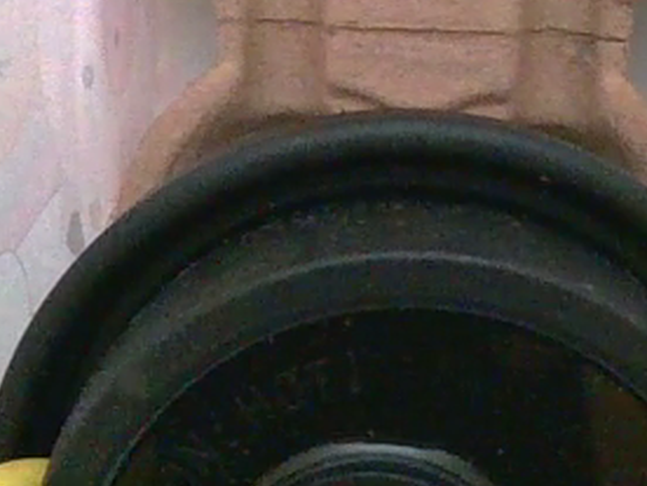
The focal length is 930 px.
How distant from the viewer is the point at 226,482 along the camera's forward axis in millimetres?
84

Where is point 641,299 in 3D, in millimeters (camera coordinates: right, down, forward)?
(30, 5, 87)

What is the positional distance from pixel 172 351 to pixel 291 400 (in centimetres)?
1.1

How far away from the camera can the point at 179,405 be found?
82 millimetres

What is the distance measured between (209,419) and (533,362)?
29 mm

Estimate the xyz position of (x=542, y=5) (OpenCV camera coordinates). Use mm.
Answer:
(44, -48, 180)

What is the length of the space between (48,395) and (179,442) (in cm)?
2.2

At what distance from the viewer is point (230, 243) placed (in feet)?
0.303

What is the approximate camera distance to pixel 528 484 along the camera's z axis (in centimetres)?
8.4

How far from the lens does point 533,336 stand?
0.080 meters

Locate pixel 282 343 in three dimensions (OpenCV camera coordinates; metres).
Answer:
(-0.003, 0.009, 0.081)

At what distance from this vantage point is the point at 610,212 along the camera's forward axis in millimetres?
91

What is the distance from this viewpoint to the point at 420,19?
187 millimetres

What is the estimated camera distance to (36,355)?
0.317 ft

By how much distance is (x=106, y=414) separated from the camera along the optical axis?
0.269 ft

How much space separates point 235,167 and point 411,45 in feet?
0.329

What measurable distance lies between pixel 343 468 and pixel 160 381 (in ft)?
0.057
